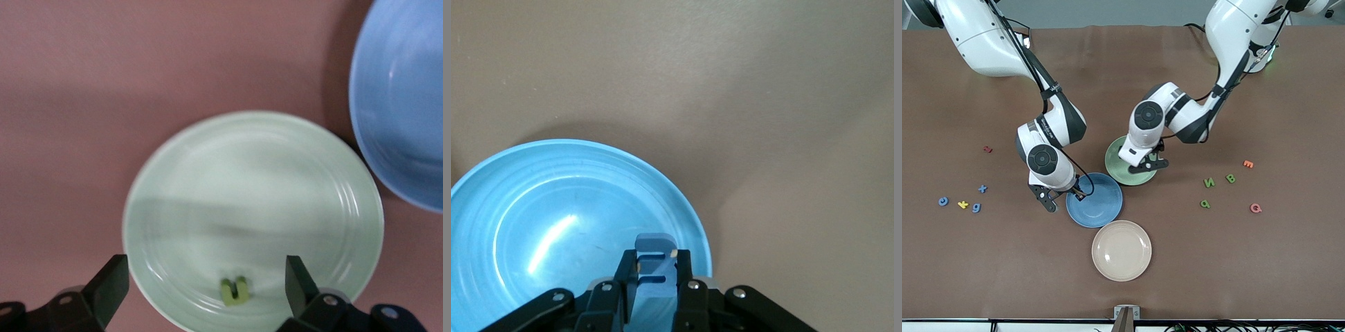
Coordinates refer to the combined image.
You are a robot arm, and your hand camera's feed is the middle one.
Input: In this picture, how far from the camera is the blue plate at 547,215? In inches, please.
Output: 8.0 inches
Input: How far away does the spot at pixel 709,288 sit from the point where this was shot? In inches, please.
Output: 4.8 inches
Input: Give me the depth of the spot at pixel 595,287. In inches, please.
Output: 4.6 inches
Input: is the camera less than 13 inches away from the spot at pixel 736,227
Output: yes
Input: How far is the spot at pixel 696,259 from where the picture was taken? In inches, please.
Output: 8.0 inches
